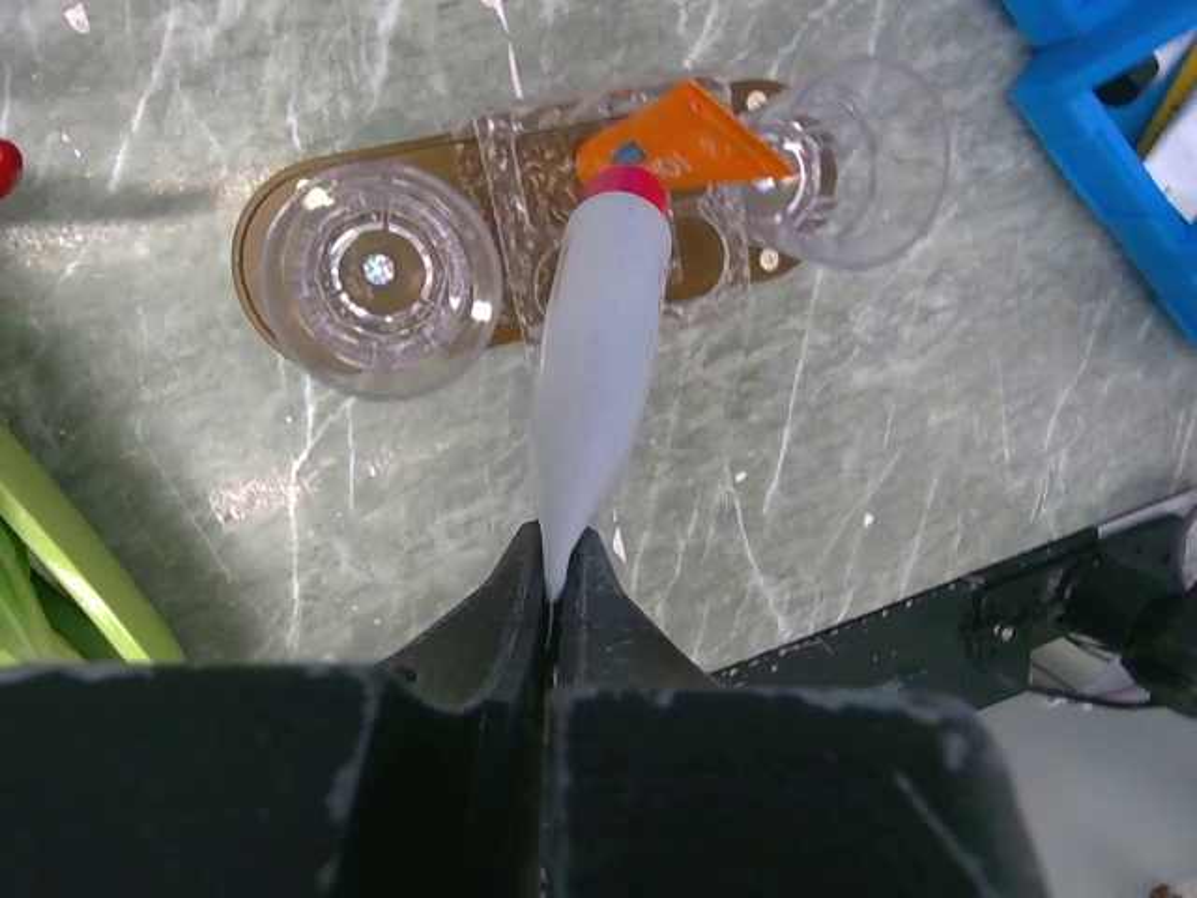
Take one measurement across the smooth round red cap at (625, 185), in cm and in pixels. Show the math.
Actual span ≈ 2.3 cm
Opposite edges: (592, 179), (669, 193)
Span in the image = √((669 − 592)² + (193 − 179)²) = 78 px
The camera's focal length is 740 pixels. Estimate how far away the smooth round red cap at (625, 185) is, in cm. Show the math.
Depth = focal length × actual span ÷ span in the image = 740 × 2.3 ÷ 78 = 21.8 cm
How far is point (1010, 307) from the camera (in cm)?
48.3
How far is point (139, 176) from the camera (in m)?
0.327
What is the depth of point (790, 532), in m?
0.484
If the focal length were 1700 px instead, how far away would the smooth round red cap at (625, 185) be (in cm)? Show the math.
Depth = focal length × actual span ÷ span in the image = 1700 × 2.3 ÷ 78 = 50.1 cm
